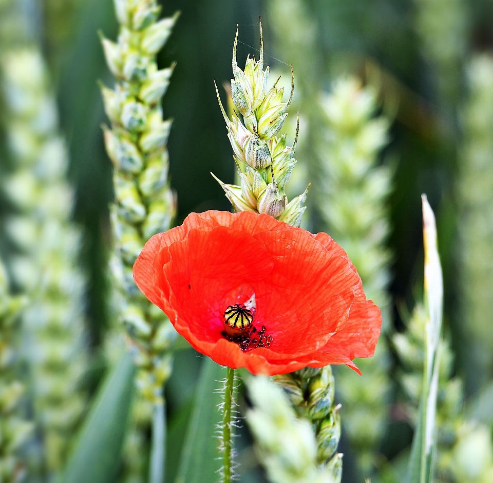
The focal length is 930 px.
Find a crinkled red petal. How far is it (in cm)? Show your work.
Pixel: (278, 283)
Endpoints: (142, 252), (378, 330)
Apparent size = sqrt((378 - 142)^2 + (330 - 252)^2) = 249 px
Actual size ≈ 6.4 cm
Depth = focal length * actual size / apparent size = 930 * 6.4 / 249 = 23.9 cm
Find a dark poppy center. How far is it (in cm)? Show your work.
Pixel: (244, 328)
Endpoints: (226, 308), (261, 346)
Apparent size = sqrt((261 - 226)^2 + (346 - 308)^2) = 52 px
Actual size ≈ 1.5 cm
Depth = focal length * actual size / apparent size = 930 * 1.5 / 52 = 26.8 cm
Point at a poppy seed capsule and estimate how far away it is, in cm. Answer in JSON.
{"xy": [238, 319], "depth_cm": 26.6}
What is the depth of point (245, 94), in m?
0.234
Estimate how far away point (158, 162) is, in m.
0.290
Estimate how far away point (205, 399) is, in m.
0.298
